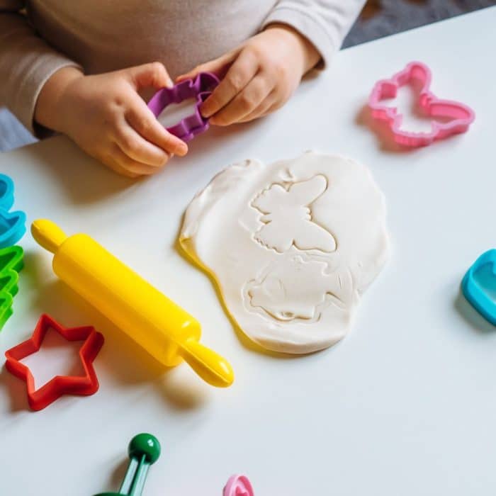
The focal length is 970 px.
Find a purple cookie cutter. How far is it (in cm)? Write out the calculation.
Pixel: (182, 95)
Edges: (169, 132), (205, 72)
Apparent size = sqrt((205 - 169)^2 + (132 - 72)^2) = 70 px
Real size: about 5.3 cm
Distance = focal length * real size / apparent size = 970 * 5.3 / 70 = 73.4 cm
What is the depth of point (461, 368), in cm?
59.8
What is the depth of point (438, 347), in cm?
60.6
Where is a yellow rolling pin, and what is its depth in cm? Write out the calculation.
Pixel: (130, 302)
Edges: (32, 223), (231, 383)
Apparent size = sqrt((231 - 32)^2 + (383 - 223)^2) = 255 px
Real size: about 16.3 cm
Distance = focal length * real size / apparent size = 970 * 16.3 / 255 = 62.0 cm
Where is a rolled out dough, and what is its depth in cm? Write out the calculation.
Pixel: (290, 246)
Edges: (222, 171), (353, 313)
Apparent size = sqrt((353 - 222)^2 + (313 - 171)^2) = 193 px
Real size: about 13.2 cm
Distance = focal length * real size / apparent size = 970 * 13.2 / 193 = 66.3 cm
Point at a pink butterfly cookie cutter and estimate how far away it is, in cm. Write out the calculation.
Pixel: (425, 104)
Edges: (373, 90), (468, 128)
Apparent size = sqrt((468 - 373)^2 + (128 - 90)^2) = 102 px
Real size: about 7.7 cm
Distance = focal length * real size / apparent size = 970 * 7.7 / 102 = 73.2 cm
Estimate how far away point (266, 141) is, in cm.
73.2
